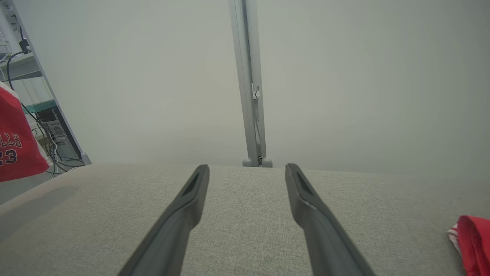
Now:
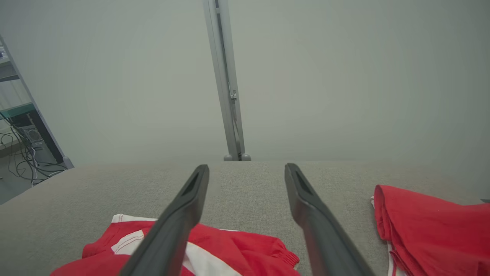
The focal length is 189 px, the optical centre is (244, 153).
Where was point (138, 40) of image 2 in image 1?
[156, 33]
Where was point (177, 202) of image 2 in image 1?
on the gripper
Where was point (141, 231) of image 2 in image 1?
hidden
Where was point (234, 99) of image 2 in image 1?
[257, 99]
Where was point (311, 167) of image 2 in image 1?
[353, 181]
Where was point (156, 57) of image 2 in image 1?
[174, 51]
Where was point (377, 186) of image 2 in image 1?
[463, 217]
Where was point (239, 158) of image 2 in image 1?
[259, 162]
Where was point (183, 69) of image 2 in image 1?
[202, 64]
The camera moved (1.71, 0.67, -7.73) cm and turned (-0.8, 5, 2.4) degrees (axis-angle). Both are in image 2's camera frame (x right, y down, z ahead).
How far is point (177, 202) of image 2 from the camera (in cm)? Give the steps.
In image 1: it moves with the camera, so can't triangulate
Estimated depth ~ 7.9 cm
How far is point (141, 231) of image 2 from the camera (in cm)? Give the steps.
In image 1: hidden, so can't triangulate
Estimated depth ~ 27.4 cm
